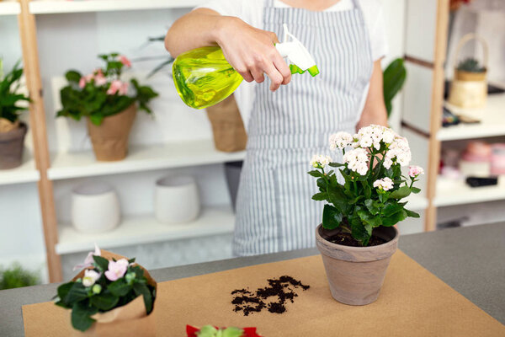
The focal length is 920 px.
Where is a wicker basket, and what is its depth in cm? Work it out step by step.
Location: (469, 81)
Edges: (467, 108), (473, 34)
Size in pixels = √((473 − 467)² + (108 − 34)²) = 74 px
True size ≈ 22.9 cm
Distance from the camera = focal length × true size / size in pixels = 920 × 22.9 / 74 = 284.7 cm
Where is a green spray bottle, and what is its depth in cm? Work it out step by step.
Location: (222, 77)
Edges: (175, 82), (310, 54)
Size in pixels = √((310 − 175)² + (82 − 54)²) = 138 px
True size ≈ 23.5 cm
Distance from the camera = focal length × true size / size in pixels = 920 × 23.5 / 138 = 156.7 cm
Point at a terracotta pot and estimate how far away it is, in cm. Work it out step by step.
Location: (356, 265)
Edges: (328, 280), (397, 244)
Size in pixels = √((397 − 328)² + (280 − 244)²) = 78 px
True size ≈ 12.6 cm
Distance from the camera = focal length × true size / size in pixels = 920 × 12.6 / 78 = 148.6 cm
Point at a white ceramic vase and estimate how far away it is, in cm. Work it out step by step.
Location: (95, 208)
Edges: (88, 184), (101, 232)
Size in pixels = √((101 − 88)² + (232 − 184)²) = 50 px
True size ≈ 13.8 cm
Distance from the camera = focal length × true size / size in pixels = 920 × 13.8 / 50 = 253.9 cm
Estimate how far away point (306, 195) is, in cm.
189.5
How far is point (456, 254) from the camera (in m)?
1.708
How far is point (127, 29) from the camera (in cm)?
259.1
